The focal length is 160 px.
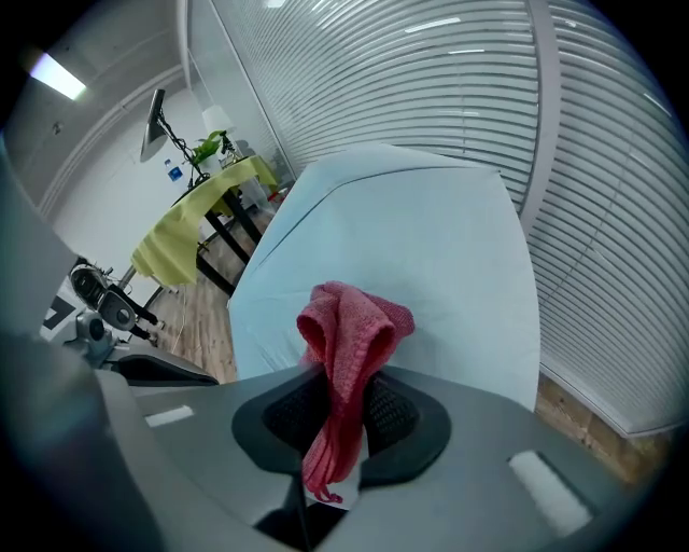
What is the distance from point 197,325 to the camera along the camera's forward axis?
114.5 cm

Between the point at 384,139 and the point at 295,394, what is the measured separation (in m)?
0.593

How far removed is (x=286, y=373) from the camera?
0.079 meters

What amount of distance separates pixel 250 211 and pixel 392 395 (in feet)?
11.721

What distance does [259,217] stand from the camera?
93.13 inches

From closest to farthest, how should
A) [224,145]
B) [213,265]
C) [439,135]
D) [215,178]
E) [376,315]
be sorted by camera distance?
[376,315] < [439,135] < [215,178] < [224,145] < [213,265]

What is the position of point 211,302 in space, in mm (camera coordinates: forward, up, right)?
(1285, -251, -1258)

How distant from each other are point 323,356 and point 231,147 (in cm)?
121.9

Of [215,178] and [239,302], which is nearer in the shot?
[239,302]

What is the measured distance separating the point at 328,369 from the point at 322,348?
1.4 centimetres

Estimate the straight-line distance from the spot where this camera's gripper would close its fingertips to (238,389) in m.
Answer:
0.066

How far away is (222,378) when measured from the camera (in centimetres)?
75.9

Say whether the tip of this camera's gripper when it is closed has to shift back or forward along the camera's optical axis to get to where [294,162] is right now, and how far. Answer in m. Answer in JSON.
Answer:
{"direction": "forward", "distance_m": 0.758}

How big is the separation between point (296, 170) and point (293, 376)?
1146mm

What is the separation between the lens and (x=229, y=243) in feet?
4.068

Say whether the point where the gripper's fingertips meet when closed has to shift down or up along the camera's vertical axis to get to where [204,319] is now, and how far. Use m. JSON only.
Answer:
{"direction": "down", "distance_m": 0.337}

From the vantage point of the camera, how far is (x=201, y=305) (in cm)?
131.0

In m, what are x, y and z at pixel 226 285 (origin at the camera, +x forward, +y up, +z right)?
(1.057, -0.068, -0.874)

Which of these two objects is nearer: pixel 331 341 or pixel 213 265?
pixel 331 341

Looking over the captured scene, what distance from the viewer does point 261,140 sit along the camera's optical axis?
3.091ft

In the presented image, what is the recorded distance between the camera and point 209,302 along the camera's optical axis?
1.296 meters

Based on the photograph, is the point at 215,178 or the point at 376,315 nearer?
the point at 376,315

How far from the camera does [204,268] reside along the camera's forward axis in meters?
0.895

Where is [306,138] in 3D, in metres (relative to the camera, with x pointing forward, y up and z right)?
(0.640, 0.664, -0.184)

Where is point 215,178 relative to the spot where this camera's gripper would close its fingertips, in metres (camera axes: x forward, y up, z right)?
(0.413, 0.464, -0.534)

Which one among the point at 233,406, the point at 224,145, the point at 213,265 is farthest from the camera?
the point at 213,265

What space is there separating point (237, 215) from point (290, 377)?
3.772 ft
